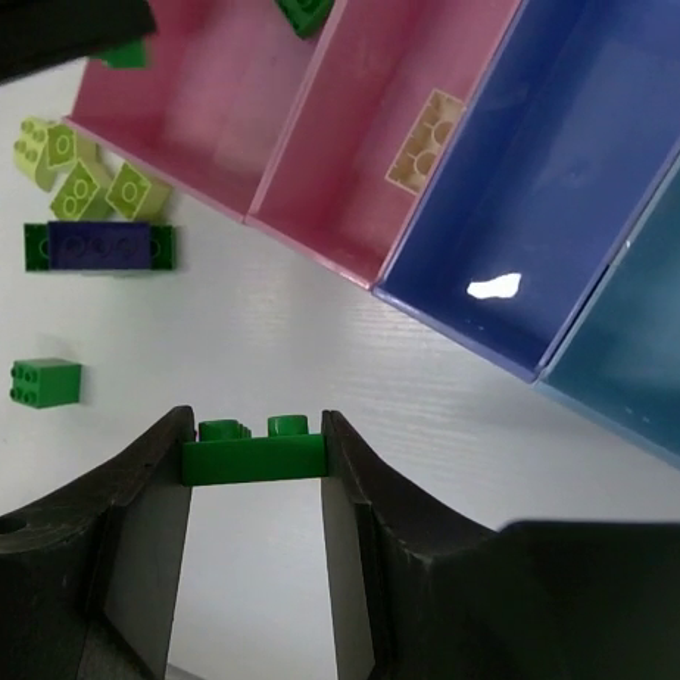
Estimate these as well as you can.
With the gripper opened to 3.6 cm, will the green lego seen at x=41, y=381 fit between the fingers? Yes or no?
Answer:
no
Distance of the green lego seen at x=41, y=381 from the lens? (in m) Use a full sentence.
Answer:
Relative to the camera, the green lego seen at x=41, y=381 sits at a depth of 0.421 m.
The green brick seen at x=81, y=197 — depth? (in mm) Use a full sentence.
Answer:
The estimated depth of the green brick seen at x=81, y=197 from the camera is 414 mm.
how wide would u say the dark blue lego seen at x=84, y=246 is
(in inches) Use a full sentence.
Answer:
Side to side, the width of the dark blue lego seen at x=84, y=246 is about 1.2 in.
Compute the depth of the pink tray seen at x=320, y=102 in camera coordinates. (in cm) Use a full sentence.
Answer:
The depth of the pink tray seen at x=320, y=102 is 27.2 cm.
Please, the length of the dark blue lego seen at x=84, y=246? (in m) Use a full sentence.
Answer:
Physically, the dark blue lego seen at x=84, y=246 is about 0.063 m in length.
